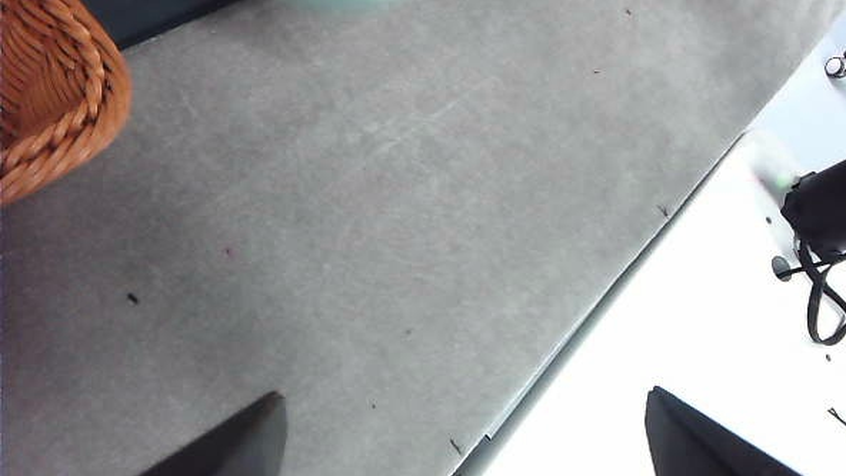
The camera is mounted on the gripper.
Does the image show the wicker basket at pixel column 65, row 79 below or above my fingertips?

In the image, the wicker basket at pixel column 65, row 79 is above the fingertips.

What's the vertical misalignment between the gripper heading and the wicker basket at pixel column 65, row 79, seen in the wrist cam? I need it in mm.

It's 47 mm up.

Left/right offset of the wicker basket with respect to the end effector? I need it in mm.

It's 147 mm to the left.

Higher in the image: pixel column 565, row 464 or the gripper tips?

In the image, the gripper tips appear higher than pixel column 565, row 464.

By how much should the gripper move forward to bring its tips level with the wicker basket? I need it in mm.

Roughly 138 mm.

